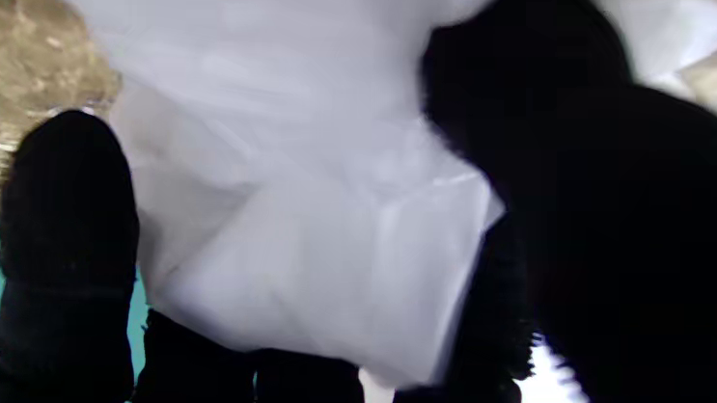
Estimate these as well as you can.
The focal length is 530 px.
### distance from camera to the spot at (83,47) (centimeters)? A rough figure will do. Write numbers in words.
nine centimetres

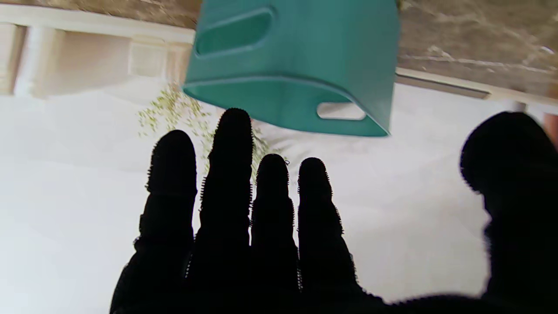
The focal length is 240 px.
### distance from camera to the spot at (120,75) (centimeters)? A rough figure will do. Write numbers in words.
forty-eight centimetres

